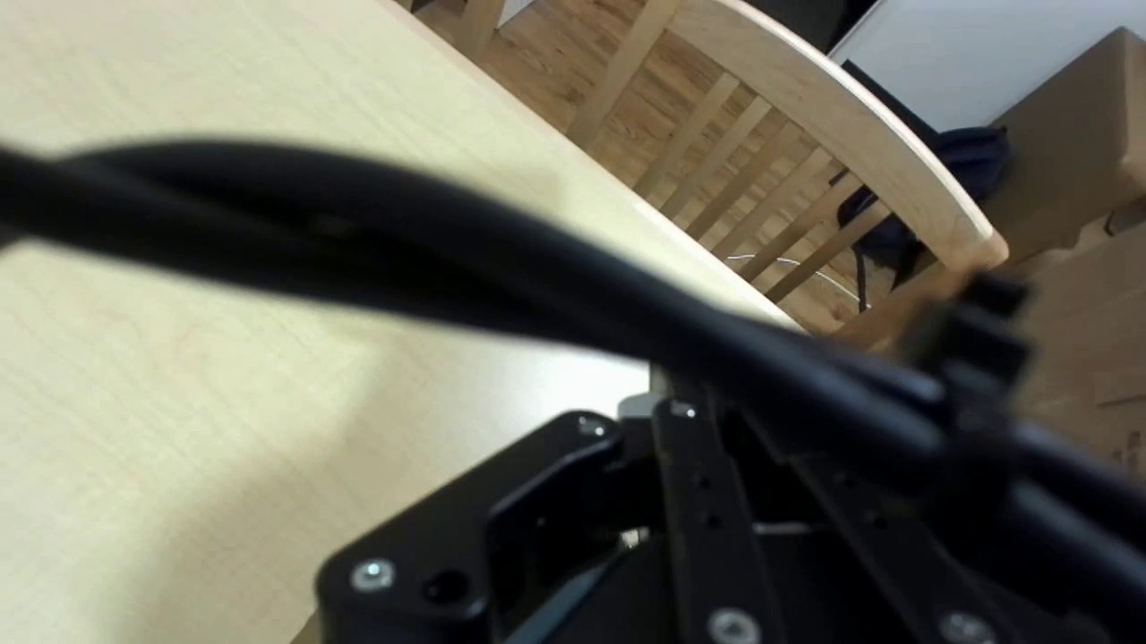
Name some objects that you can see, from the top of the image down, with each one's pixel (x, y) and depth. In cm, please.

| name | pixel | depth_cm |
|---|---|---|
| wooden chair | [848, 127] | 60.4 |
| dark blue backpack | [978, 158] | 185.6 |

